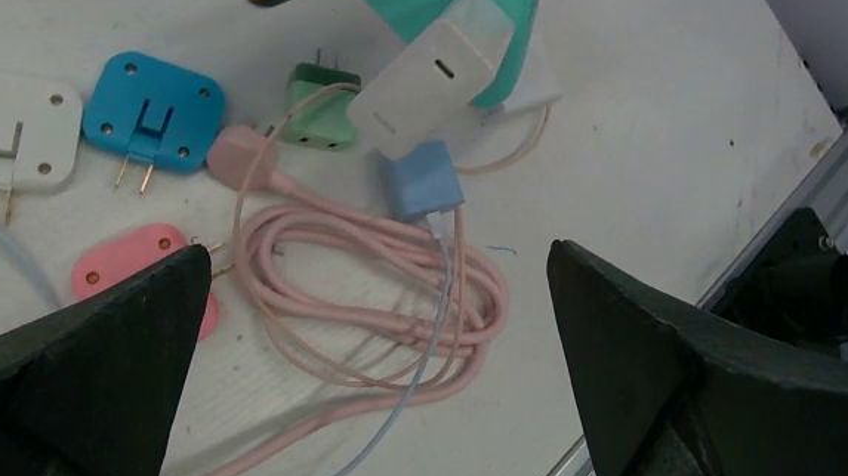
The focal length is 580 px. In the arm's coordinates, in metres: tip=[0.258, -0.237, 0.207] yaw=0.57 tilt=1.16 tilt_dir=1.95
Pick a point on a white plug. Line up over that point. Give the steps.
White plug: pixel (3, 136)
Where the gripper would land: (253, 286)
Offset right in the picture ~ -0.125 m
Offset up in the picture ~ 0.067 m
Picture right, in the arm's axes = (cos(yaw), sin(yaw)) = (cos(0.57), sin(0.57)) = (0.842, 0.540)
Picture up, in the arm's axes = (-sin(yaw), cos(yaw)) = (-0.540, 0.842)
Move = offset right * picture right + offset up * picture up = -0.125 * (0.842, 0.540) + 0.067 * (-0.540, 0.842) = (-0.141, -0.011) m
Target = tip + move = (0.258, -0.237) + (-0.141, -0.011) = (0.117, -0.248) m
Distance to move = sqrt((-0.141)**2 + (-0.011)**2) = 0.141 m
Lined up to begin with (within 0.02 m)? 0.141 >= 0.02, so no
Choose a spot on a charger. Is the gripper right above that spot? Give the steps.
Charger: pixel (428, 85)
Where the gripper would land: (253, 286)
Offset right in the picture ~ 0.026 m
Offset up in the picture ~ 0.061 m
Picture right, in the arm's axes = (cos(yaw), sin(yaw)) = (cos(0.57), sin(0.57)) = (0.842, 0.540)
Picture up, in the arm's axes = (-sin(yaw), cos(yaw)) = (-0.540, 0.842)
Move = offset right * picture right + offset up * picture up = 0.026 * (0.842, 0.540) + 0.061 * (-0.540, 0.842) = (-0.011, 0.065) m
Target = tip + move = (0.258, -0.237) + (-0.011, 0.065) = (0.247, -0.172) m
Distance to move = sqrt((-0.011)**2 + 0.065**2) = 0.066 m
Lined up (within 0.02 m)? 0.066 >= 0.02, so no
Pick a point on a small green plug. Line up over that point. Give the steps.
Small green plug: pixel (317, 111)
Where the gripper would land: (253, 286)
Offset right in the picture ~ 0.026 m
Offset up in the picture ~ 0.100 m
Picture right, in the arm's axes = (cos(yaw), sin(yaw)) = (cos(0.57), sin(0.57)) = (0.842, 0.540)
Picture up, in the arm's axes = (-sin(yaw), cos(yaw)) = (-0.540, 0.842)
Move = offset right * picture right + offset up * picture up = 0.026 * (0.842, 0.540) + 0.100 * (-0.540, 0.842) = (-0.032, 0.098) m
Target = tip + move = (0.258, -0.237) + (-0.032, 0.098) = (0.226, -0.139) m
Distance to move = sqrt((-0.032)**2 + 0.098**2) = 0.103 m
Lined up to begin with (within 0.02 m)? 0.103 >= 0.02, so no
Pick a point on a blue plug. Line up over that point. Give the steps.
Blue plug: pixel (154, 111)
Where the gripper would land: (253, 286)
Offset right in the picture ~ -0.060 m
Offset up in the picture ~ 0.090 m
Picture right, in the arm's axes = (cos(yaw), sin(yaw)) = (cos(0.57), sin(0.57)) = (0.842, 0.540)
Picture up, in the arm's axes = (-sin(yaw), cos(yaw)) = (-0.540, 0.842)
Move = offset right * picture right + offset up * picture up = -0.060 * (0.842, 0.540) + 0.090 * (-0.540, 0.842) = (-0.099, 0.043) m
Target = tip + move = (0.258, -0.237) + (-0.099, 0.043) = (0.159, -0.194) m
Distance to move = sqrt((-0.099)**2 + 0.043**2) = 0.108 m
Lined up to begin with (within 0.02 m)? 0.108 >= 0.02, so no
